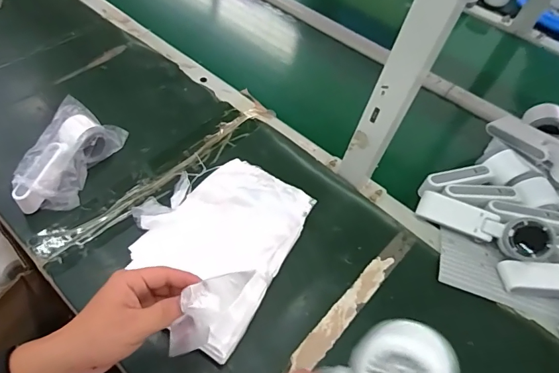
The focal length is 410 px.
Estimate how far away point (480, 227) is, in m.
0.55
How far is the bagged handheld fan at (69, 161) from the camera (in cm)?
60.3
